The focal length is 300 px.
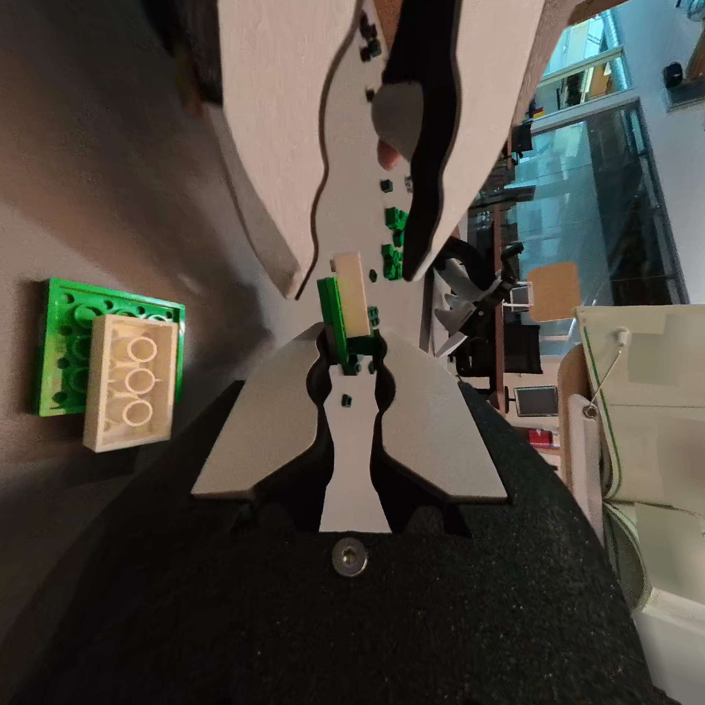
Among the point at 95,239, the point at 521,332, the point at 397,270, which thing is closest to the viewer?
the point at 95,239

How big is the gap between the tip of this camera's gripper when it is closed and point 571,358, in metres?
0.281

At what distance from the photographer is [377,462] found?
7.2 centimetres

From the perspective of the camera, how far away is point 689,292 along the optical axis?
3.059m

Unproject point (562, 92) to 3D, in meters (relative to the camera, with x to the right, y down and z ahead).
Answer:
(3.402, -4.212, 4.796)

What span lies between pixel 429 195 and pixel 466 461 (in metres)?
0.084

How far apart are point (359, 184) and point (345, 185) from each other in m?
0.026

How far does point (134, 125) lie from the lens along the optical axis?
0.297 ft

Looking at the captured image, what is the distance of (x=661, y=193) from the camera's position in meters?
3.489

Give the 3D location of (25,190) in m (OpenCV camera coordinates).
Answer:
(-0.077, -0.038, 0.070)

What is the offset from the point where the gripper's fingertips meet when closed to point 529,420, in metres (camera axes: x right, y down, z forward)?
(1.804, 0.705, 2.876)

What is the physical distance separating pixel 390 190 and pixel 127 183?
0.236 metres

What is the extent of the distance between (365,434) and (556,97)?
7.096 metres

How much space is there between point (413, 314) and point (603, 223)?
15.997ft

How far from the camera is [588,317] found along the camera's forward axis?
30.8cm

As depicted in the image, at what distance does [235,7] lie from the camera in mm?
52

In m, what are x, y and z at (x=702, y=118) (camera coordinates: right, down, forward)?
(4.192, -2.807, 3.541)

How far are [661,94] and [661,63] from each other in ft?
1.829

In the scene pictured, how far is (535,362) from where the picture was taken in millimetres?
2462

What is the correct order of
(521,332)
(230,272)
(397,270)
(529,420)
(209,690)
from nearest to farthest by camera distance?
(209,690) < (230,272) < (397,270) < (521,332) < (529,420)

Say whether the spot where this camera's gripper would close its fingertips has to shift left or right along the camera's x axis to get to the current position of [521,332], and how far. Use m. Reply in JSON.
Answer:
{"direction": "right", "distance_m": 1.459}

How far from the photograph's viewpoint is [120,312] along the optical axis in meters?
0.080

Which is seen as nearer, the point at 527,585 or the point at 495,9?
the point at 527,585

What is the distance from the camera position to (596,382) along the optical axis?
28.4 centimetres

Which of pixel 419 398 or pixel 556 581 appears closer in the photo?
pixel 556 581

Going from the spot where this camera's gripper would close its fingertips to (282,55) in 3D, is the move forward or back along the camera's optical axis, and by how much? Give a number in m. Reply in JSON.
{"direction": "back", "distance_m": 0.085}

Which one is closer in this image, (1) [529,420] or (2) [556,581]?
(2) [556,581]
